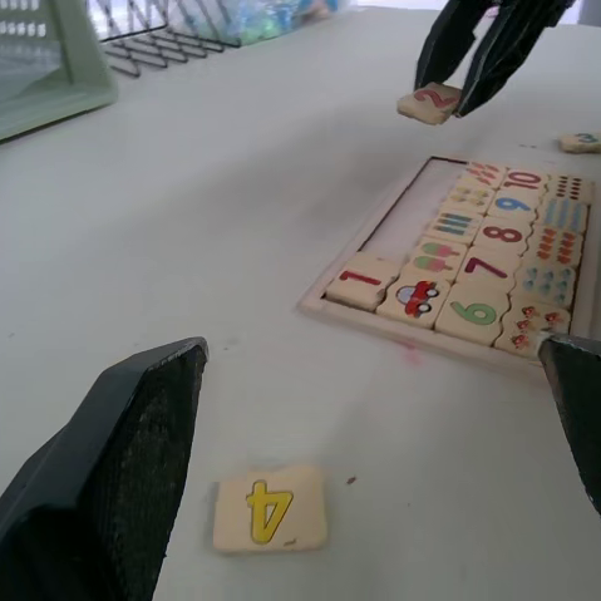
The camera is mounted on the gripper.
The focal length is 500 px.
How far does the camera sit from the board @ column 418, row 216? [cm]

29.8 cm

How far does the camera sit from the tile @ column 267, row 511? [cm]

15.6 cm

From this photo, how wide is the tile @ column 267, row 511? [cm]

3.5 cm

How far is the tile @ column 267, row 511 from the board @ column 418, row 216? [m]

0.199 m

